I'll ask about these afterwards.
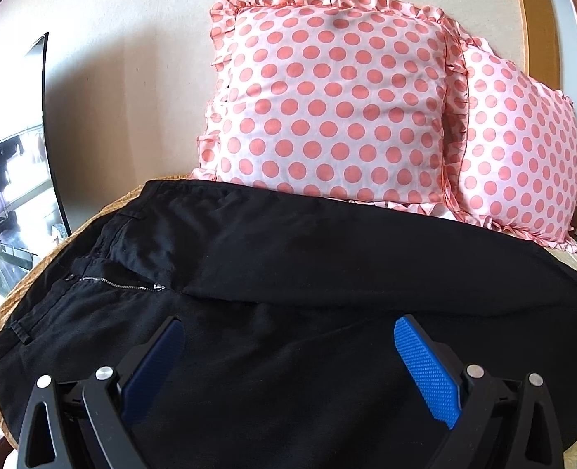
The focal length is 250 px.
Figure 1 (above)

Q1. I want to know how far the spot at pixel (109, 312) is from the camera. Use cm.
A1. The camera is 17.9 cm from the spot at pixel (109, 312).

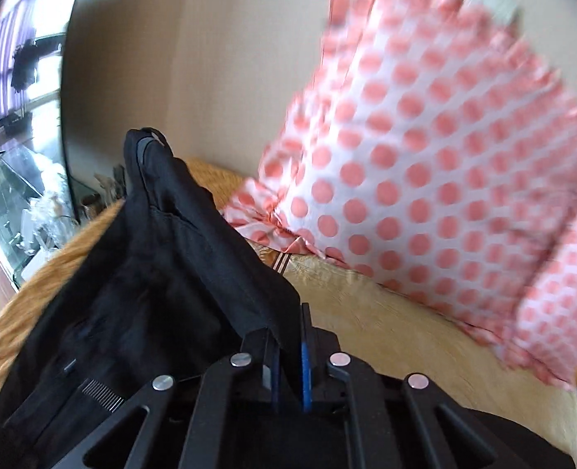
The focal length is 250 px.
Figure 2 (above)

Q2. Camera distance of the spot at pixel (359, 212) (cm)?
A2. Looks like 29.5 cm.

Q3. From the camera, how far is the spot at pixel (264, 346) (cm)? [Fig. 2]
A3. That's 8.3 cm.

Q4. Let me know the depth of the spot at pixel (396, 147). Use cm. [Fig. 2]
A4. Roughly 26.0 cm from the viewpoint.

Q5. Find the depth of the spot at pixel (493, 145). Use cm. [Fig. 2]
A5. About 22.2 cm.

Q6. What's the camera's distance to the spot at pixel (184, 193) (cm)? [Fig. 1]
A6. Roughly 40.8 cm from the viewpoint.

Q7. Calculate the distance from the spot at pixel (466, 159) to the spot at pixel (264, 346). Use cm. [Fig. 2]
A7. roughly 30.1 cm

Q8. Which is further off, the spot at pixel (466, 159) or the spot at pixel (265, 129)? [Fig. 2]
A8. The spot at pixel (265, 129) is deeper.

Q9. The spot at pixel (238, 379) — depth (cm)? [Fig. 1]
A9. Somewhere near 14.7 cm.

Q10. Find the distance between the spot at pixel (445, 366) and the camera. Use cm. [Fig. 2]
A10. It's about 25.2 cm away.

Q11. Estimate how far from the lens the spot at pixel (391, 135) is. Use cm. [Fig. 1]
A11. About 37.2 cm from the camera.

